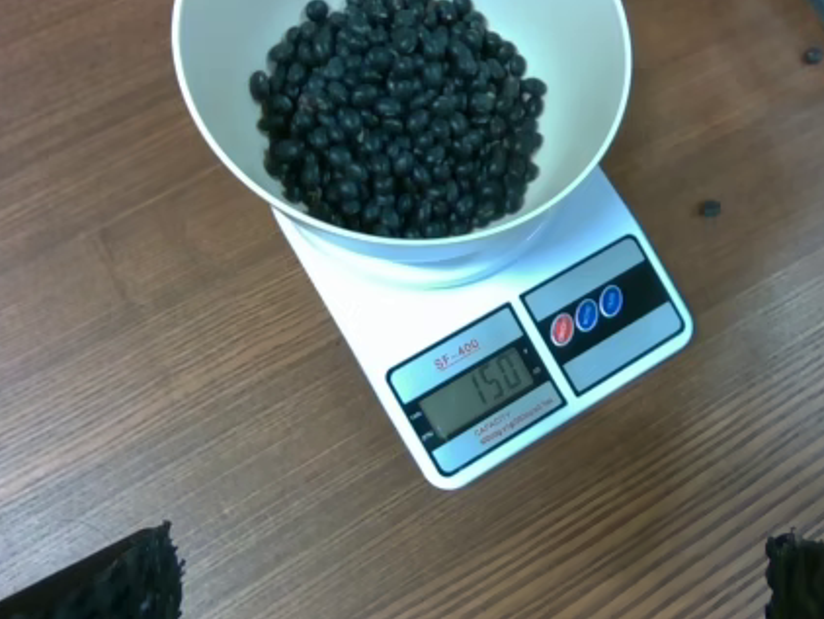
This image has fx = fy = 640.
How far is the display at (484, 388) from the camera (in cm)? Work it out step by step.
Physical span ≈ 5.1 cm
Endpoints: (429, 422), (524, 364)
Span in the image = √((524 - 429)² + (422 - 364)²) = 111 px
Distance = focal length × physical span / span in the image = 640 × 5.1 / 111 = 29.4 cm
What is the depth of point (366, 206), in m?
0.269
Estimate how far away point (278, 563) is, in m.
0.284
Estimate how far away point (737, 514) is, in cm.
31.6
